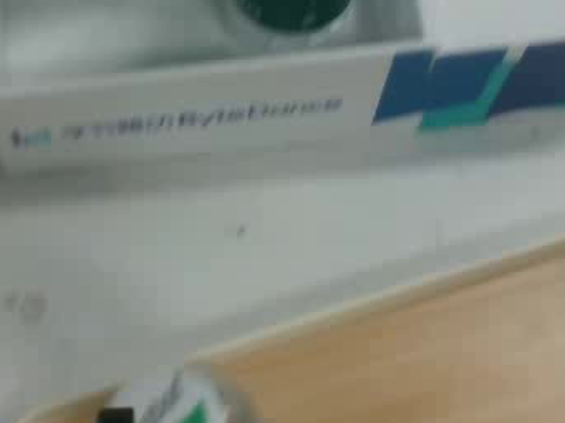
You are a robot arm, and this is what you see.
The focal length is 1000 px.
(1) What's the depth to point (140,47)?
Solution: about 20.1 in
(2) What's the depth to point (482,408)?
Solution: about 17.9 in
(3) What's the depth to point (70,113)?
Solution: about 17.2 in
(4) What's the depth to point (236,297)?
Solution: about 18.4 in
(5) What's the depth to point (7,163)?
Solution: about 18.5 in
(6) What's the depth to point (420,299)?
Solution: about 18.6 in
